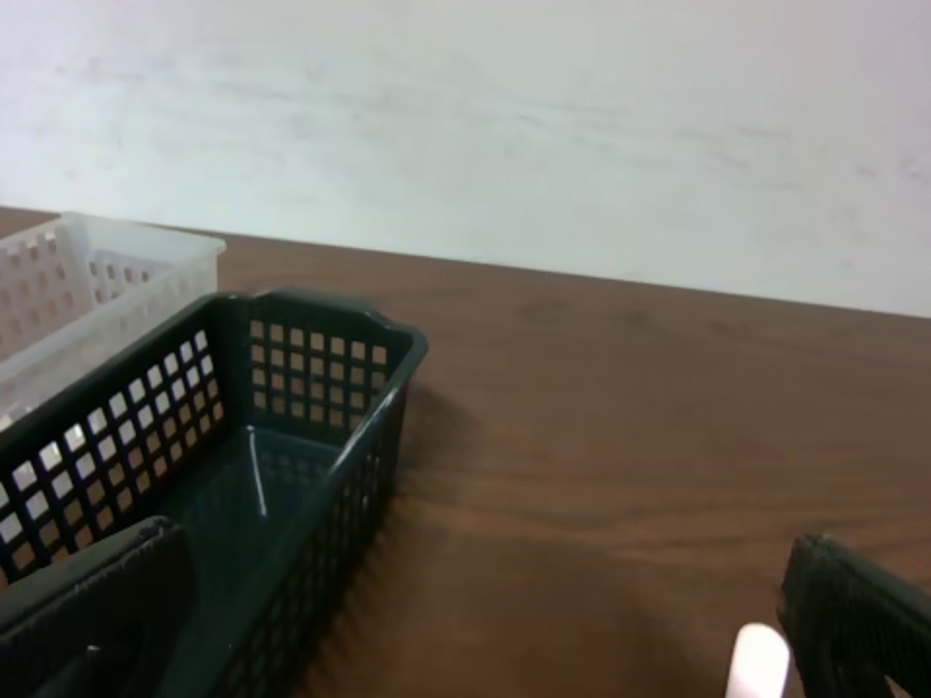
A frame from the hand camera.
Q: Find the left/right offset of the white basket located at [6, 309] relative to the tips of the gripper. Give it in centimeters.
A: Left 28.3 centimetres
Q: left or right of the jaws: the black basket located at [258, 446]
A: Left
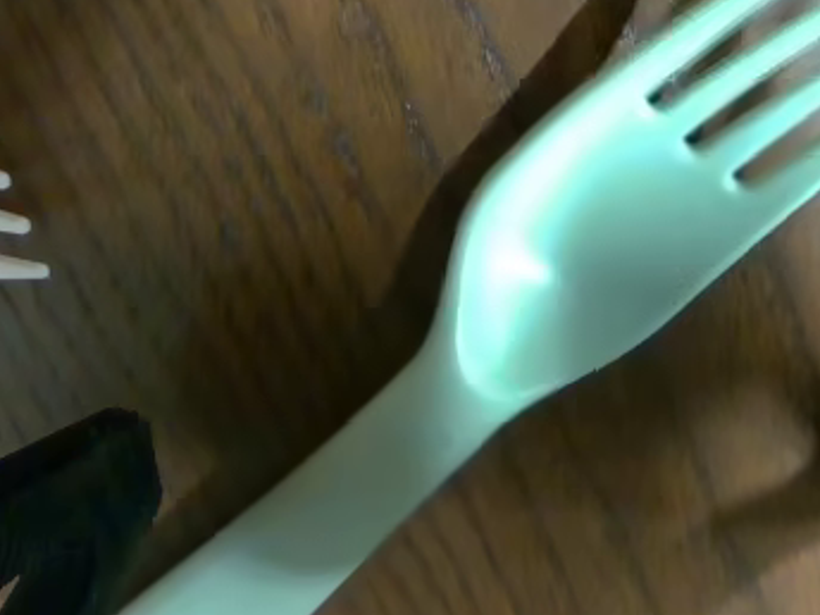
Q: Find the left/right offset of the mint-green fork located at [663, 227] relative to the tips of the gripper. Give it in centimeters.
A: Right 1.6 centimetres
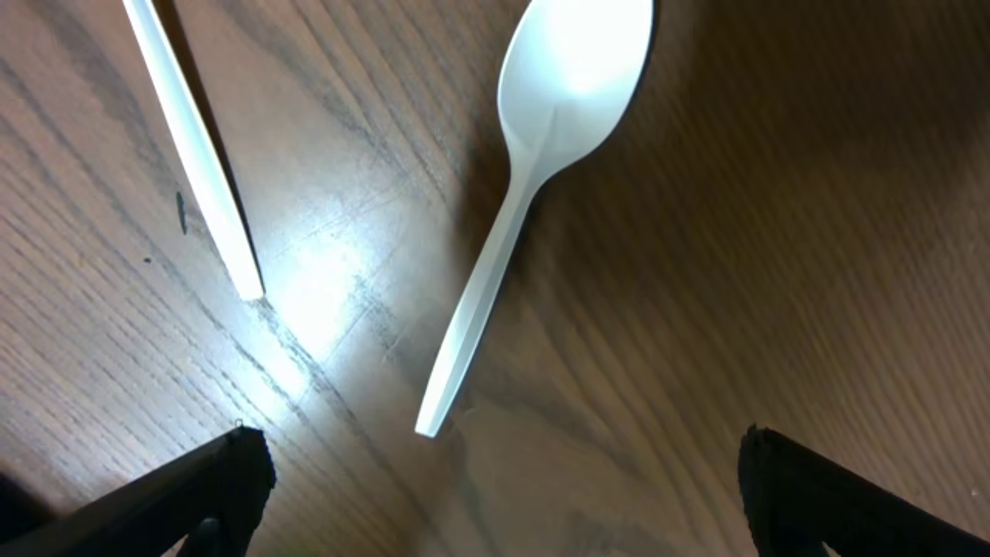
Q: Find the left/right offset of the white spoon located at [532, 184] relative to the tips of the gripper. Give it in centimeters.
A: Right 1.1 centimetres
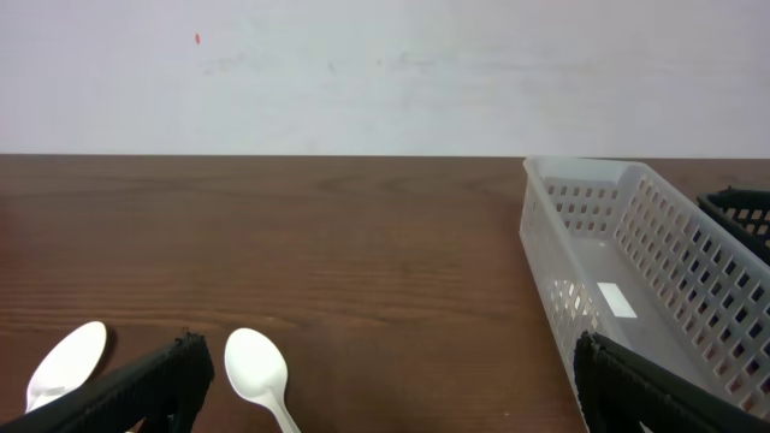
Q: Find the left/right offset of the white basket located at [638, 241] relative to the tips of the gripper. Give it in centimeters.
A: Right 25.0 centimetres
